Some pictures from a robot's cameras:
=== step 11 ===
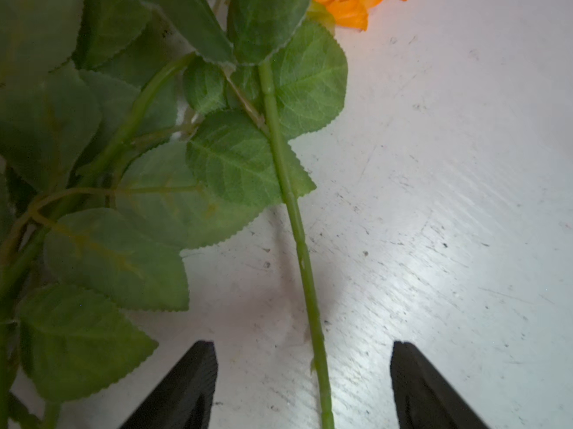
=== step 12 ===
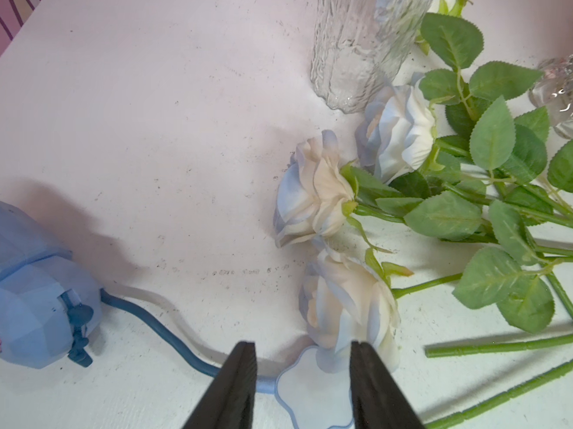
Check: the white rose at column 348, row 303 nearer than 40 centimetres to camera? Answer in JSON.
{"result": true}
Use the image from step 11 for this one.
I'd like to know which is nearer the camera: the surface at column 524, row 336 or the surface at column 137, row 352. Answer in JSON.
{"result": "surface at column 137, row 352"}
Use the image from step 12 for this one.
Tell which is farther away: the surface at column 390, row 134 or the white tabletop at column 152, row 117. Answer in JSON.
{"result": "white tabletop at column 152, row 117"}
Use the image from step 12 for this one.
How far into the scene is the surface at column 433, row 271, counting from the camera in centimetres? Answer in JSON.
{"result_cm": 22.4}
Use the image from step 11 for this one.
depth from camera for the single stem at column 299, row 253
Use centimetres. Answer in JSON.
{"result_cm": 12.8}
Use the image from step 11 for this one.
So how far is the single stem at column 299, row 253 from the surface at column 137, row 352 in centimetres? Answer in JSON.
{"result_cm": 6.7}
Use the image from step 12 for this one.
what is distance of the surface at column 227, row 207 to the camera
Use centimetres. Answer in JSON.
{"result_cm": 23.5}
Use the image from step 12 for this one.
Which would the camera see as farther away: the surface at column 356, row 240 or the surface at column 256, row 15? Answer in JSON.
{"result": "surface at column 256, row 15"}
